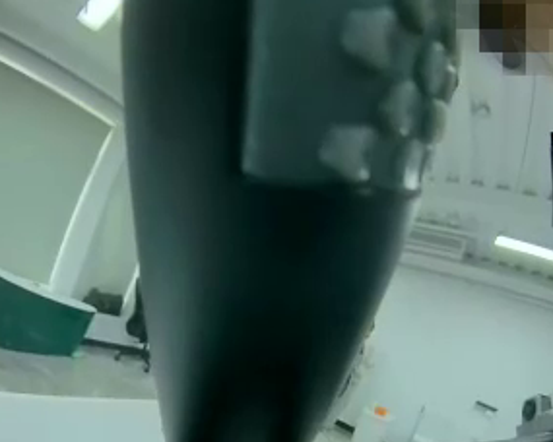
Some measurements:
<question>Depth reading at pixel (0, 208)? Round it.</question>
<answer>approximately 2.3 m</answer>
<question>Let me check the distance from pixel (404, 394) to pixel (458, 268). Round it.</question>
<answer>approximately 1.8 m</answer>
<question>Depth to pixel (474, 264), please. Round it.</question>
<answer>approximately 3.7 m</answer>
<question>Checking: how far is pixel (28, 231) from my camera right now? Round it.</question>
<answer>approximately 2.5 m</answer>
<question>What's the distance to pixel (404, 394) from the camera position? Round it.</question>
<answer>approximately 3.4 m</answer>
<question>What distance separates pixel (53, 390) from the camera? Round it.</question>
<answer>approximately 1.4 m</answer>
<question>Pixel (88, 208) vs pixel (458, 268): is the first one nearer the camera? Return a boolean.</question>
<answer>true</answer>
